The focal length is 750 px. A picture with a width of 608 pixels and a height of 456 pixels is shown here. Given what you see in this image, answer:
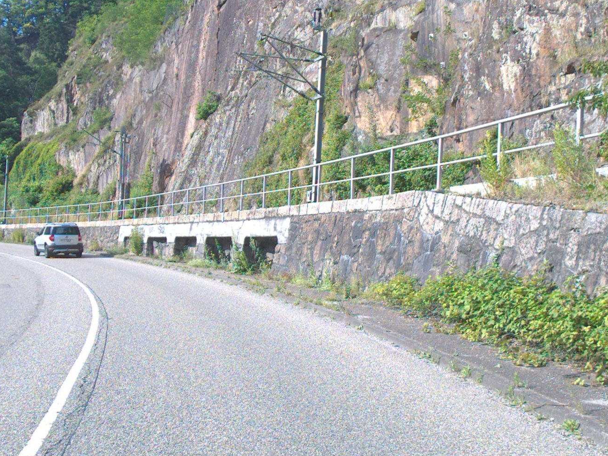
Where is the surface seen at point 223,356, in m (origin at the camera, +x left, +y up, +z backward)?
(1.05, -1.59, -9.65)

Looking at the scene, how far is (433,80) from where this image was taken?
98.7 feet

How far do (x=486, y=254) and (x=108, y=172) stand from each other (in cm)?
6283

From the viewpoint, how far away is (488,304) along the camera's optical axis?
10.5 m

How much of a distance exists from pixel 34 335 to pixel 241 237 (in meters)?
13.7

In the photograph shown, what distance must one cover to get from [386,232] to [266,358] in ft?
24.2

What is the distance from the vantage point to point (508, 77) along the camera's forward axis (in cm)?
2321

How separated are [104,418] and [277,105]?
38.6 meters

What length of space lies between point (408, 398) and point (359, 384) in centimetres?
77

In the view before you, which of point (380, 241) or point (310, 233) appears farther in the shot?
point (310, 233)

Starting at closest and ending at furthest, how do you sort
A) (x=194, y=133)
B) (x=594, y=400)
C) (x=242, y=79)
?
1. (x=594, y=400)
2. (x=242, y=79)
3. (x=194, y=133)

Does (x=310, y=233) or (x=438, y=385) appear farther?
(x=310, y=233)

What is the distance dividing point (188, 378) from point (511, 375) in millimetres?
3457

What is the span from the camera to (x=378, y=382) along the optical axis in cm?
796

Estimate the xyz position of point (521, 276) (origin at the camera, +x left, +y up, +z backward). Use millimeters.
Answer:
(-3040, -644, -10607)

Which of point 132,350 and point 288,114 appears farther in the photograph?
point 288,114

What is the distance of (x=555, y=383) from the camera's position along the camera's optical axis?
7.28 m

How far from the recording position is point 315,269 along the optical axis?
19423 mm

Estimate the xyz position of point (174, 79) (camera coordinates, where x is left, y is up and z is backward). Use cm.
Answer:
(1035, 1138, -5966)

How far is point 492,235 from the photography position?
11.8 meters

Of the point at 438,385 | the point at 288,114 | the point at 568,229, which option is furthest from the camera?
the point at 288,114

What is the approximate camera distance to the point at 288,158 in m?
40.3

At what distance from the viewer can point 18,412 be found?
6.63 m
